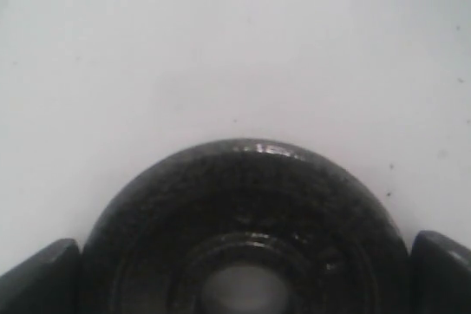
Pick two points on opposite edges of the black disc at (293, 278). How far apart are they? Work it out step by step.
Real size ≈ 8.7 cm
Opposite edges: (82, 278), (408, 278)
Size in pixels = 408 − 82 = 326 px
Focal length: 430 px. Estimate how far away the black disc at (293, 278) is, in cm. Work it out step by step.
Depth = focal length × real size / size in pixels = 430 × 8.7 / 326 = 11.5 cm
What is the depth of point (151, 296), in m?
0.117
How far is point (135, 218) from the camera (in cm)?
11.2
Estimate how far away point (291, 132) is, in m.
0.122
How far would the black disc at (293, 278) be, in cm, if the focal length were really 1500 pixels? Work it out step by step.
Depth = focal length × real size / size in pixels = 1500 × 8.7 / 326 = 40.0 cm
